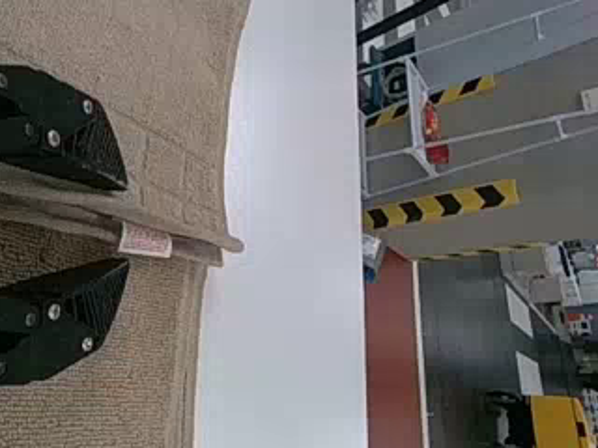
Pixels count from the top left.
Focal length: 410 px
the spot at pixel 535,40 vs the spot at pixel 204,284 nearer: The spot at pixel 204,284
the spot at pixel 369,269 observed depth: 2.15 m
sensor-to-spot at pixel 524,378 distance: 5.99 m
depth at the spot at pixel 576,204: 2.00 m
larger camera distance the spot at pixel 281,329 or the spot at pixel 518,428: The spot at pixel 518,428
